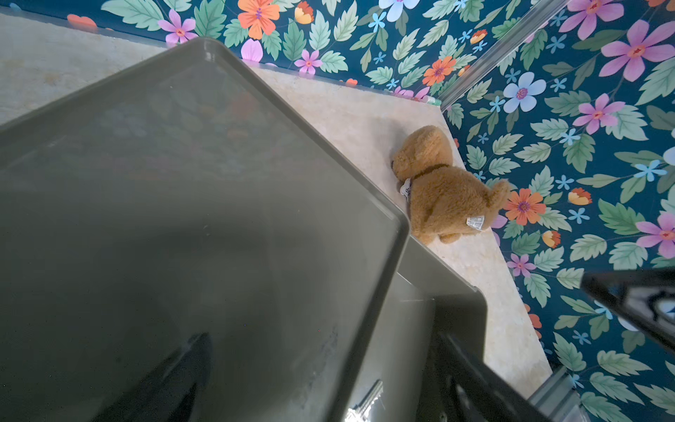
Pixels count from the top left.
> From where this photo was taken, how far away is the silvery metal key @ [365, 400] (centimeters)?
About 19.1 cm
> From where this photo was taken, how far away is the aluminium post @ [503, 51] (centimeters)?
About 60.7 cm
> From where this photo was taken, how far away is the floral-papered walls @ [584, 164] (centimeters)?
About 51.4 cm
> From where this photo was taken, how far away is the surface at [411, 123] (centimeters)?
About 63.1 cm
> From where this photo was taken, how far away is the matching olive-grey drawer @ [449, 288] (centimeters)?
About 23.0 cm
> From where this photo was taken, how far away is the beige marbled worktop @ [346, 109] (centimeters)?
About 54.0 cm
